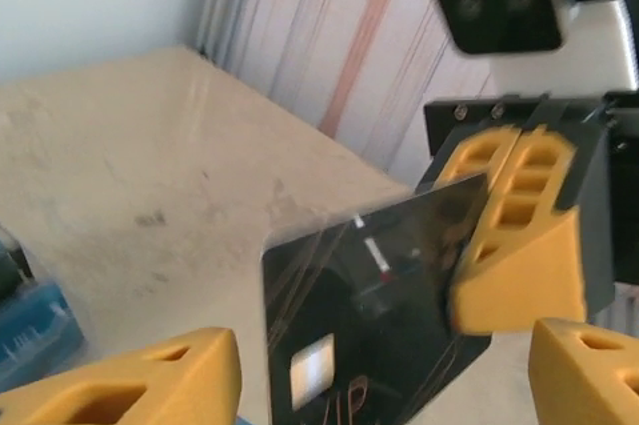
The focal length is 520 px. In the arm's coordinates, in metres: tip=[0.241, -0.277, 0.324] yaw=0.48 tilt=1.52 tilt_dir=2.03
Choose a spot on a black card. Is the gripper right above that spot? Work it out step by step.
Black card: at (360, 344)
Where the gripper would land: (346, 401)
Gap right in the picture ≈ 0.000 m
Gap up in the picture ≈ 0.009 m
Picture right, in the arm's axes = (cos(yaw), sin(yaw)) = (cos(0.48), sin(0.48)) = (0.887, 0.462)
Picture up, in the arm's axes = (-sin(yaw), cos(yaw)) = (-0.462, 0.887)
Move = gap right × picture right + gap up × picture up = 0.000 × (0.887, 0.462) + 0.009 × (-0.462, 0.887) = (-0.004, 0.008) m
Target = tip + move = (0.241, -0.277) + (-0.004, 0.008) = (0.237, -0.269) m
Distance to move = √((-0.004)² + 0.008²) = 0.009 m
Lined up (within 0.02 m)? 0.009 < 0.02, so yes
